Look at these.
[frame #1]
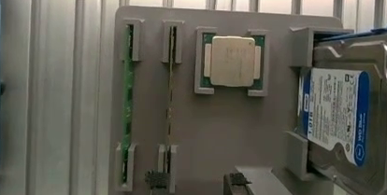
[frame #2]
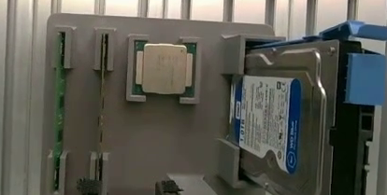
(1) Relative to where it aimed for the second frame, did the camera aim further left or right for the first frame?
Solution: left
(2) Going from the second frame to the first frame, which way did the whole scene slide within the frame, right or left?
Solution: right
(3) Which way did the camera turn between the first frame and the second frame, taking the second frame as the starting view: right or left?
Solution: left
